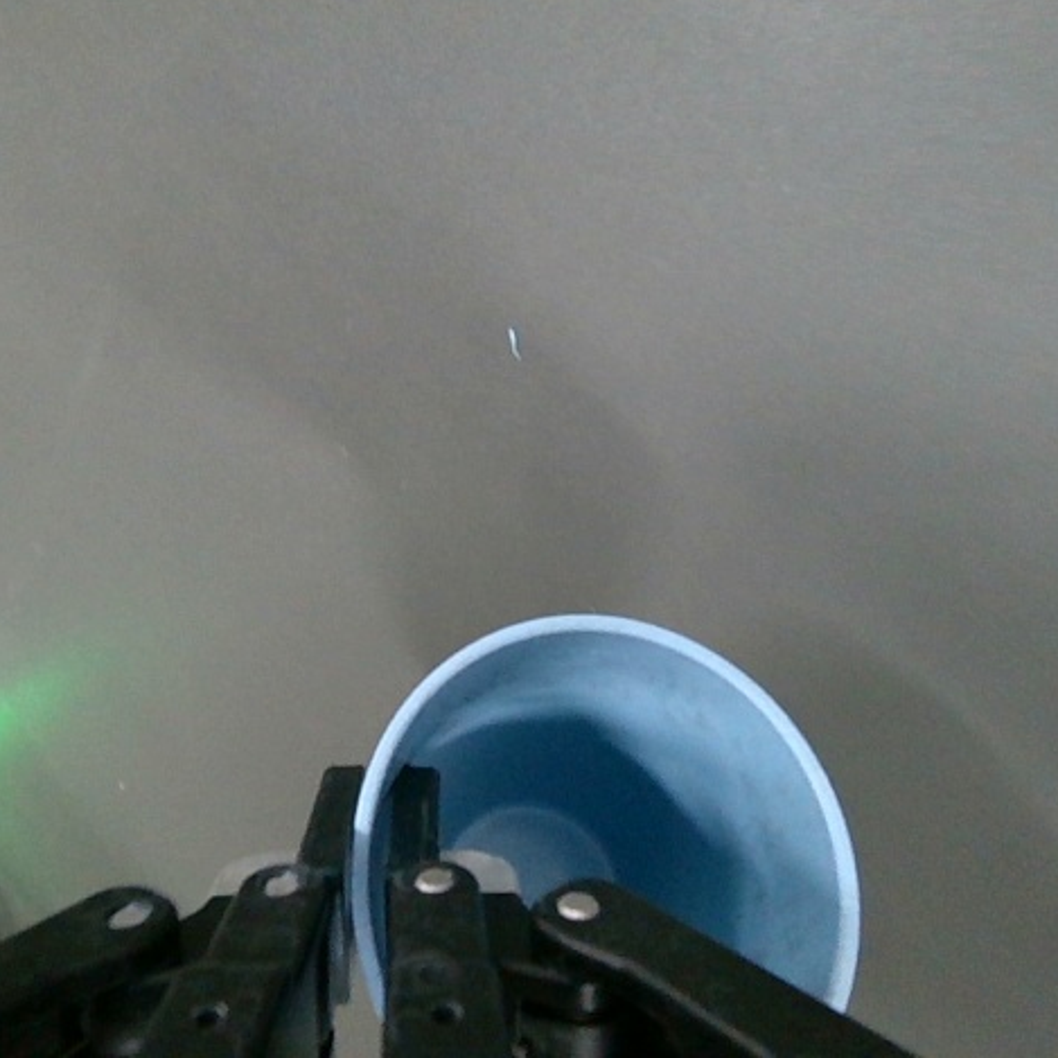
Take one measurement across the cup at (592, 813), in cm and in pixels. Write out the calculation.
Actual size ~ 8.1 cm
Opposite edges: (356, 816), (841, 811)
Size in pixels = sqrt((841 - 356)**2 + (816 - 811)**2) = 485 px
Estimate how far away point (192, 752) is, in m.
0.413
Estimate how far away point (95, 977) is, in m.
0.102
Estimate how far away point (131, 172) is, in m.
0.297
